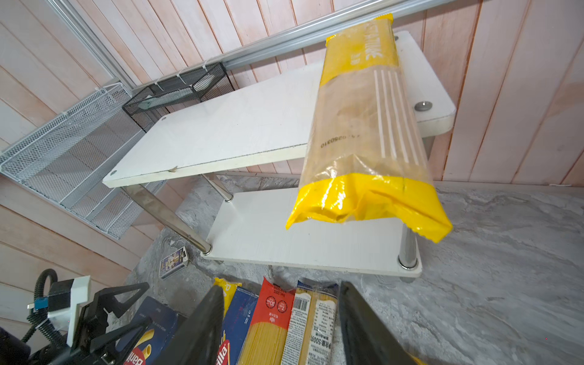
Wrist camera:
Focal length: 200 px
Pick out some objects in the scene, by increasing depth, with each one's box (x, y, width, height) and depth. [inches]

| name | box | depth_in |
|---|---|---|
| yellow noodle package | [286, 15, 166, 227] | 4.7 |
| dark blue pasta box | [216, 287, 43, 78] | 16.6 |
| white wire basket | [0, 83, 145, 156] | 24.0 |

